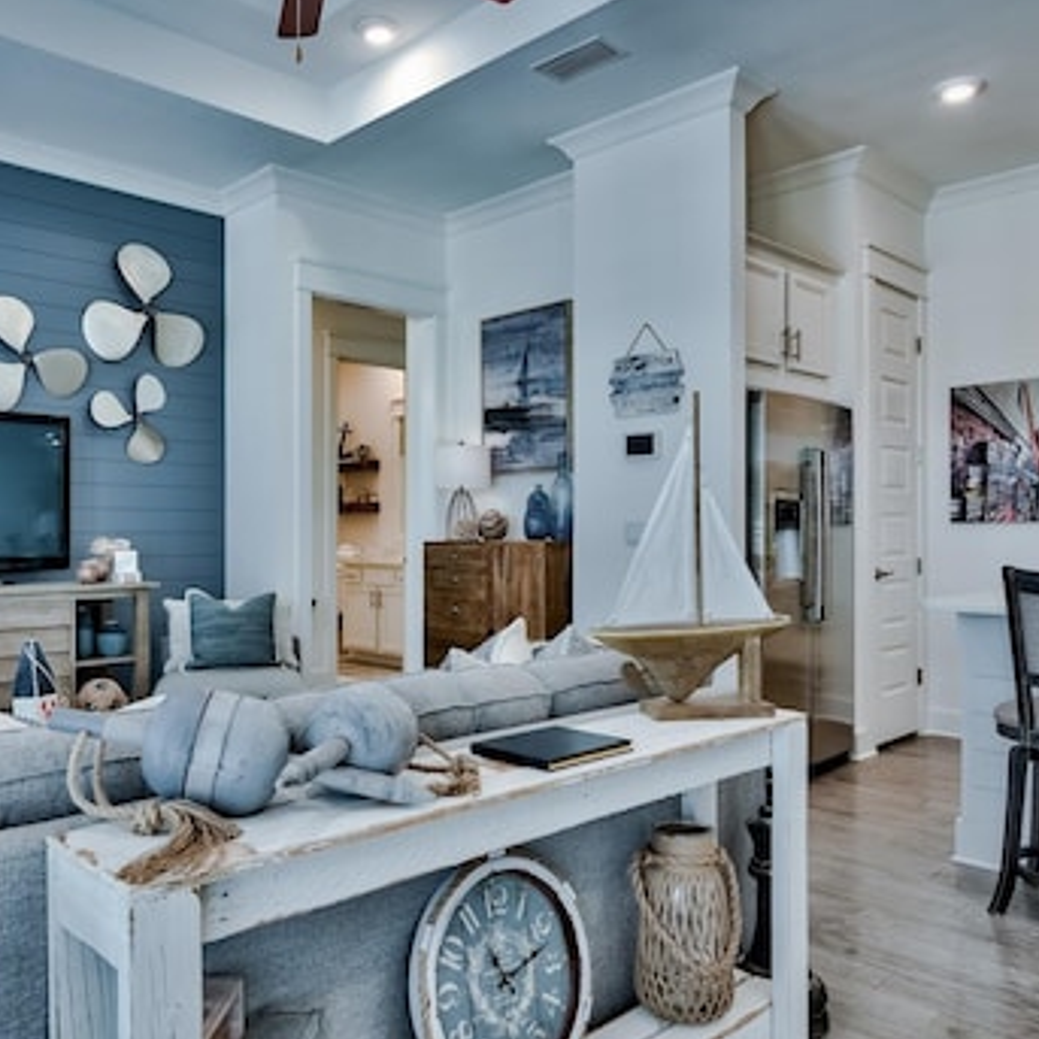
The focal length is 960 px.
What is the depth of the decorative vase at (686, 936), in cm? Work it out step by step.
Edges: (684, 822), (689, 1025)
True size: about 40.3 cm
Size in pixels = sqrt((689 - 684)^2 + (1025 - 822)^2) = 203 px
Depth = focal length * true size / size in pixels = 960 * 40.3 / 203 = 190.6 cm
